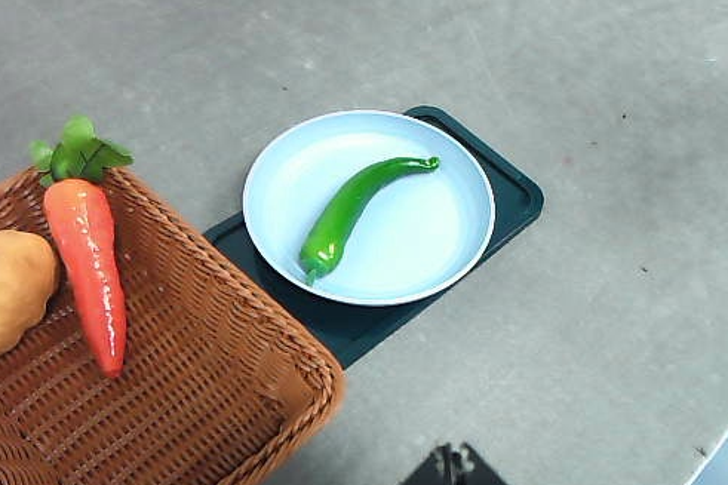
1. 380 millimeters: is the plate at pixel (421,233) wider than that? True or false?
false
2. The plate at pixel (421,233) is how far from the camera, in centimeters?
55.7 centimeters
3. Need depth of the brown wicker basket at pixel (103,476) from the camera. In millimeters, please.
423 millimeters
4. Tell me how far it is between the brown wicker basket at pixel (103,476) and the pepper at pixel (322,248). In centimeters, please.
21.1 centimeters
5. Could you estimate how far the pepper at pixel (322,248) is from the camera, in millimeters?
505 millimeters
